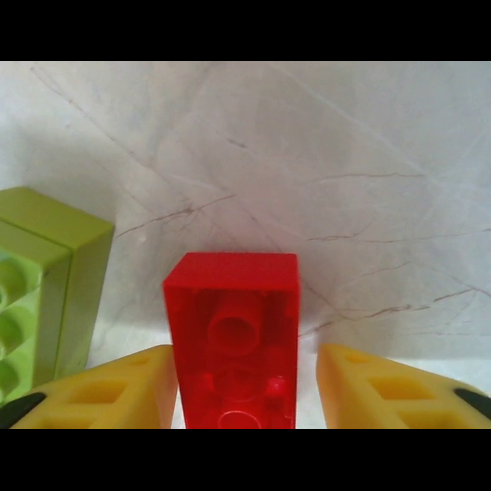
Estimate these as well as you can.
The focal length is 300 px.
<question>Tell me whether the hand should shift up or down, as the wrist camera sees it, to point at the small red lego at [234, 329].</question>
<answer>up</answer>
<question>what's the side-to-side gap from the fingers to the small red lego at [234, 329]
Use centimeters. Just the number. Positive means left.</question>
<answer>0.3</answer>
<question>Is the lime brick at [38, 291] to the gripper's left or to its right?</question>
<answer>left</answer>
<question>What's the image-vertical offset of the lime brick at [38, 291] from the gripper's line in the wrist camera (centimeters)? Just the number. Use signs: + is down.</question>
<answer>-3.3</answer>
